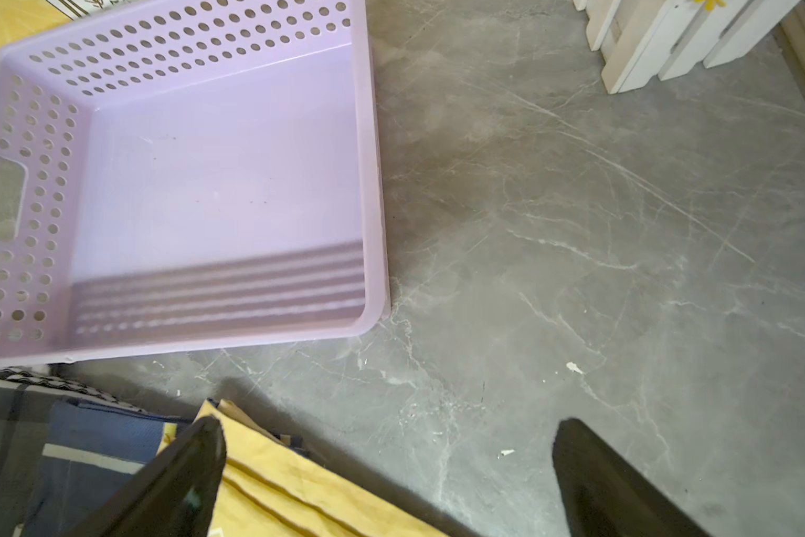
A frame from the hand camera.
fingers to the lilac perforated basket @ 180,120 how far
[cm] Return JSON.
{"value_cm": 36.3}
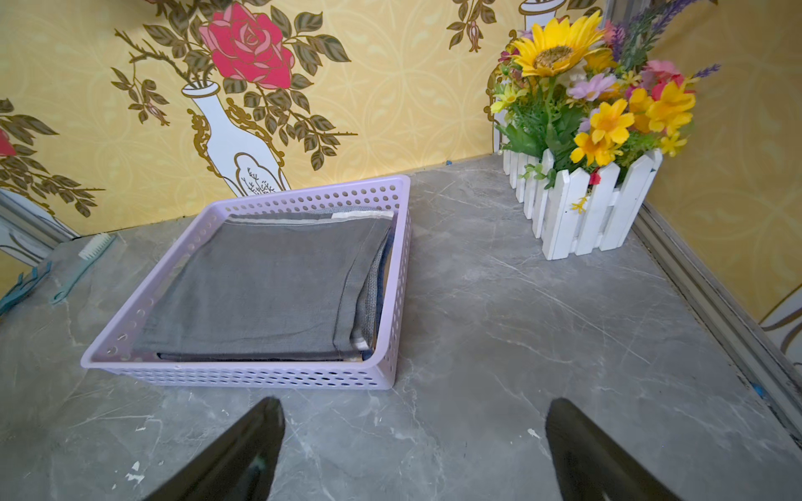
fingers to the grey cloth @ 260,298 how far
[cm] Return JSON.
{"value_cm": 28.8}
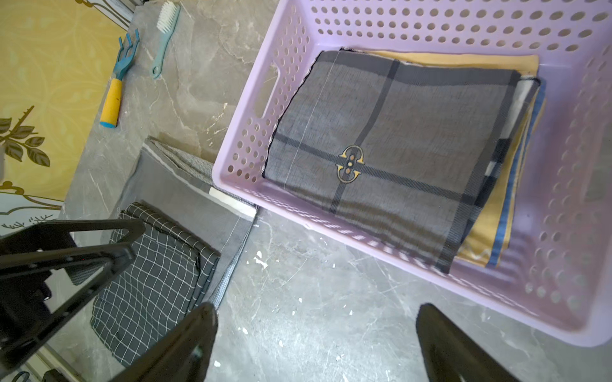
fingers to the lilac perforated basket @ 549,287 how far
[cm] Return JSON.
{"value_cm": 20.6}
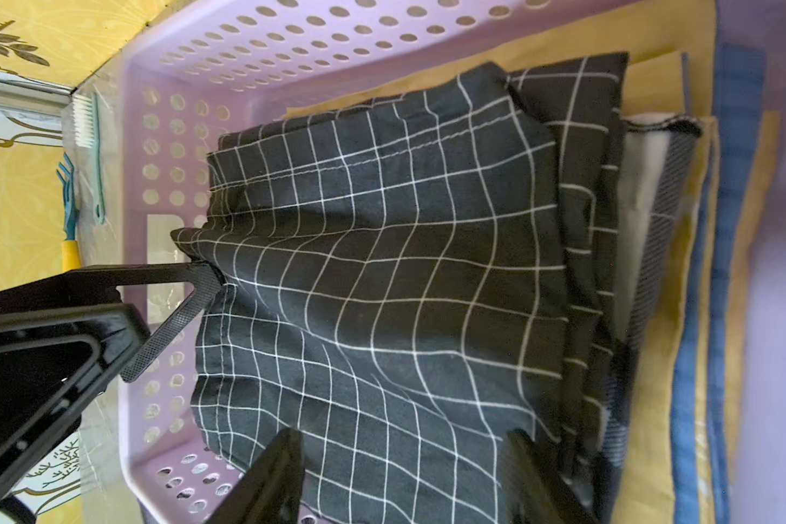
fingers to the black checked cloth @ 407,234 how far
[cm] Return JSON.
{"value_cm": 7.0}
